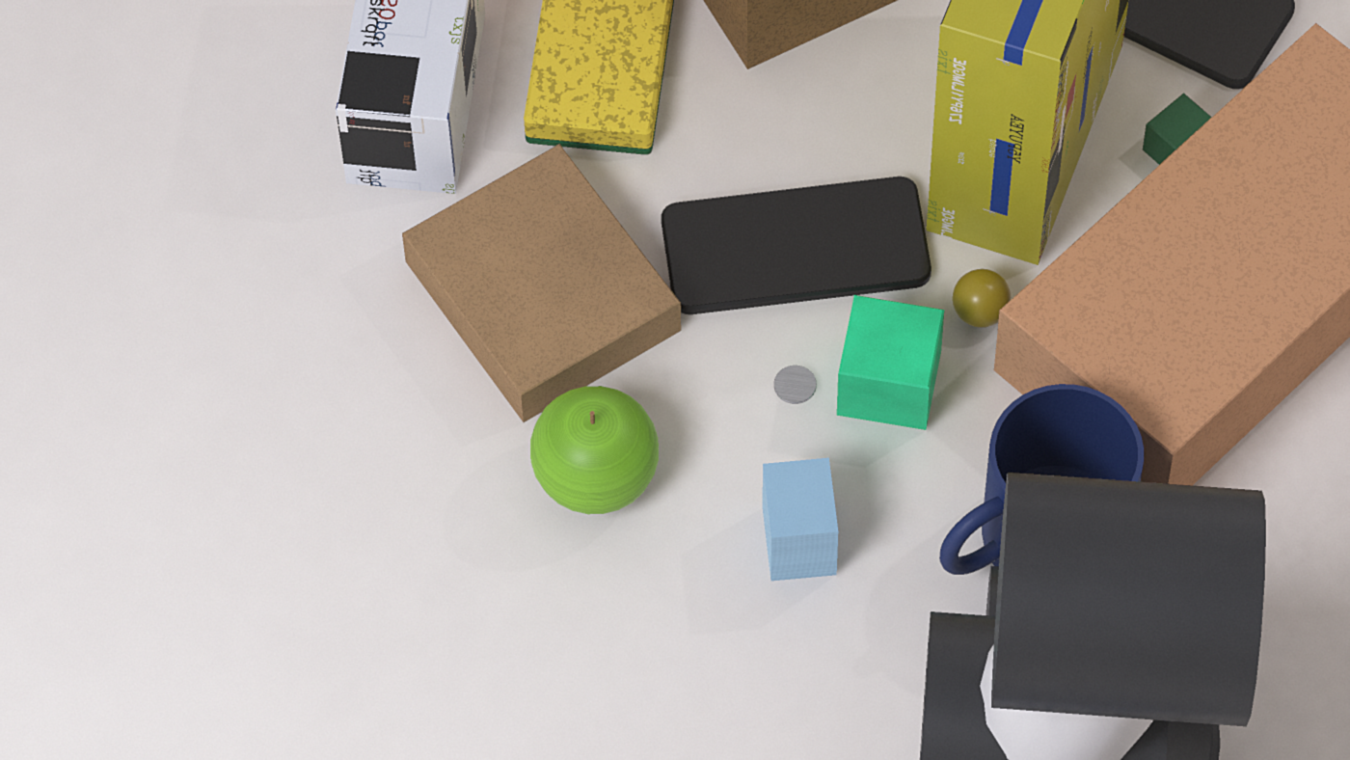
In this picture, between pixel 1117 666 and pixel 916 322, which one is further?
pixel 916 322

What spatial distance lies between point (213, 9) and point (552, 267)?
275 mm

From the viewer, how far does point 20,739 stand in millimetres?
2449

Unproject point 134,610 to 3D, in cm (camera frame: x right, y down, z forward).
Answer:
(-28.7, 12.2, 248.4)

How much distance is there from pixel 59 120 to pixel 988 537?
1.907 feet

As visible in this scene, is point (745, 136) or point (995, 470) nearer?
point (995, 470)

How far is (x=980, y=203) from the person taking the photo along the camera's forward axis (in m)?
2.541

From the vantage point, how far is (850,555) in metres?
2.494

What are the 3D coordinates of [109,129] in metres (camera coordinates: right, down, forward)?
(-0.317, -0.140, 2.626)

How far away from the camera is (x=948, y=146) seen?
2502mm

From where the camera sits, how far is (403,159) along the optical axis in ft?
8.451

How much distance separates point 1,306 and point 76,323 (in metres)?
0.044

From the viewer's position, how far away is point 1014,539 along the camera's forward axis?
6.674 ft

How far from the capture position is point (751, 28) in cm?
260.3

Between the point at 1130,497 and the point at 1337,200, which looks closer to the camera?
the point at 1130,497

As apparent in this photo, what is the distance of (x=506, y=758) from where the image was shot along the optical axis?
2440mm

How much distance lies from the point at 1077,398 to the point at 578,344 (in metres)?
0.274

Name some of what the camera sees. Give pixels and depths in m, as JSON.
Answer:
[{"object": "box", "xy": [408, 92], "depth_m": 2.542}]
